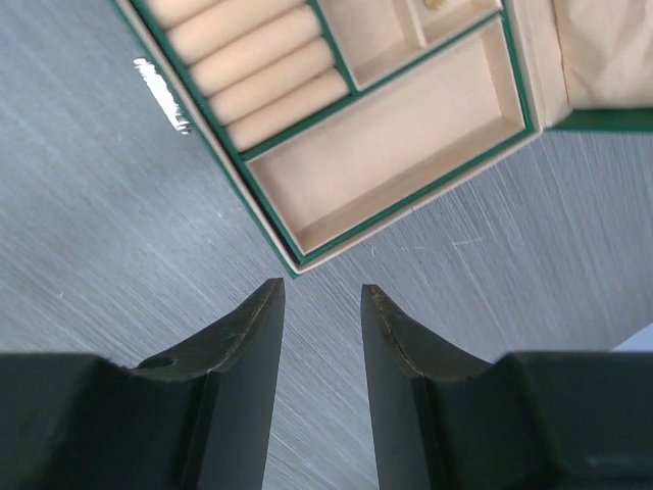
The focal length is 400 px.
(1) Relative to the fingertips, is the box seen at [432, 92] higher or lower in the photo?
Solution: higher
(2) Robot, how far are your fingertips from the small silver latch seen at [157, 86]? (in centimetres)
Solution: 11.7
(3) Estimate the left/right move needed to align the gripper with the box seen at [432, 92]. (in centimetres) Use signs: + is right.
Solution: +6.0
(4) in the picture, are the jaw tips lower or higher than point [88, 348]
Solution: higher
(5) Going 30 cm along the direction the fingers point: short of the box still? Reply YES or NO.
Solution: NO
